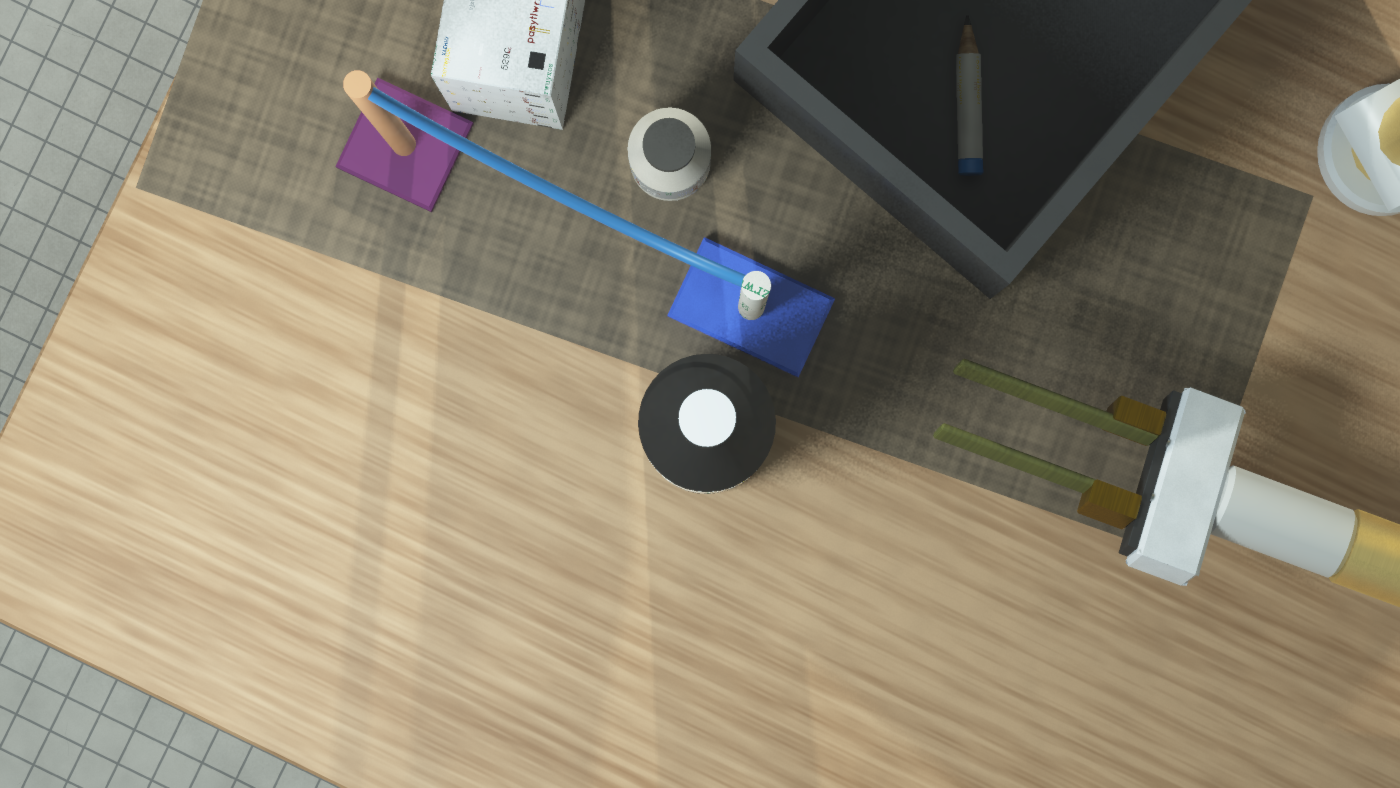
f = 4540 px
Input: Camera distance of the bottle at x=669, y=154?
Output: Looks like 2.57 meters.
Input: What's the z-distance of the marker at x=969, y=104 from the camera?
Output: About 2.67 meters.
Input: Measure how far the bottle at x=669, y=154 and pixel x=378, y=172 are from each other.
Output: It comes to 0.20 meters.
